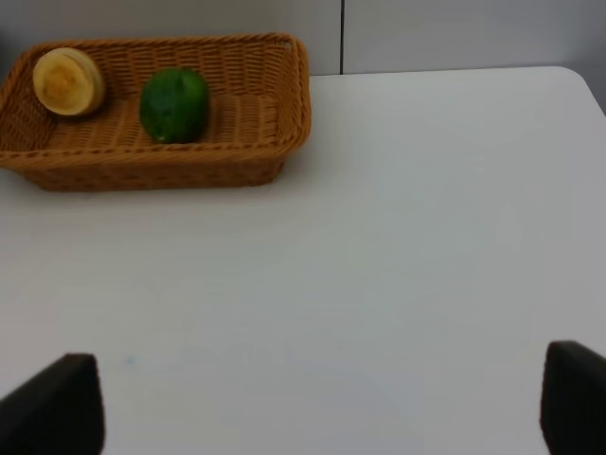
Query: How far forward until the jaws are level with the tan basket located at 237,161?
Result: Still 375 millimetres.
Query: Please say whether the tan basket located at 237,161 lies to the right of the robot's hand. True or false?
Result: False
